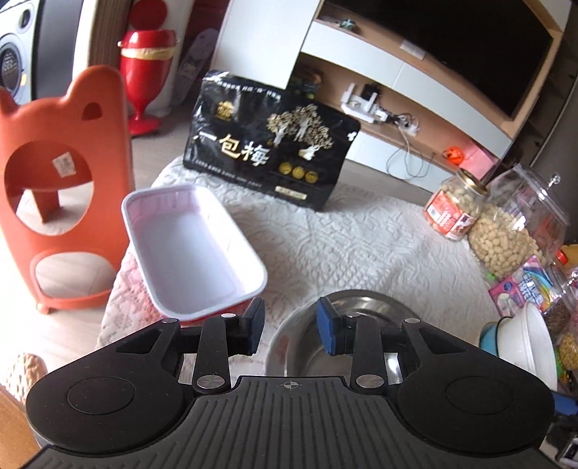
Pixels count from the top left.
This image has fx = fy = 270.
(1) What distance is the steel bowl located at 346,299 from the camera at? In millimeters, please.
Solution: 259mm
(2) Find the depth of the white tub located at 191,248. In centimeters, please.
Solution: 30.4cm
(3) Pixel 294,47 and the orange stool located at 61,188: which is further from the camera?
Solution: pixel 294,47
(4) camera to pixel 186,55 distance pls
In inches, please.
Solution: 53.1in
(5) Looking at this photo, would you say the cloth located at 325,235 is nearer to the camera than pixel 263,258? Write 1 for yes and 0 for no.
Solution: 0
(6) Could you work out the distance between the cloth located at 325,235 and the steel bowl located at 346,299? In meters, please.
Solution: 0.162m
